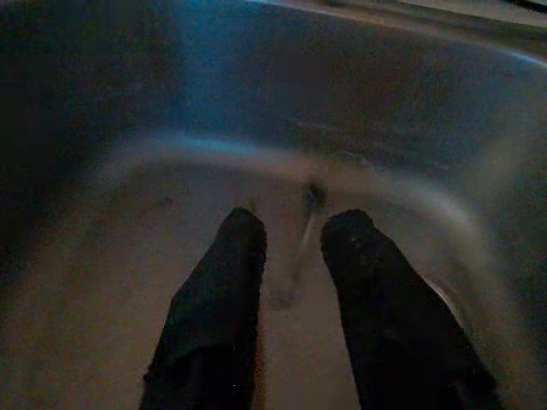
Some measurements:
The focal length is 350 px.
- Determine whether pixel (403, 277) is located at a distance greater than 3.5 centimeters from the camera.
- Yes
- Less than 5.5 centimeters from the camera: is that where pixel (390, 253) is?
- No
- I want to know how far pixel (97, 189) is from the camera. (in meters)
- 0.31 meters
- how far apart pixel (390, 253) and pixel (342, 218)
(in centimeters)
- 2 centimeters
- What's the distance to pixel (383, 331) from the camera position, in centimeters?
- 6 centimeters
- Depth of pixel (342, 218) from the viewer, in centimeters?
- 9 centimeters
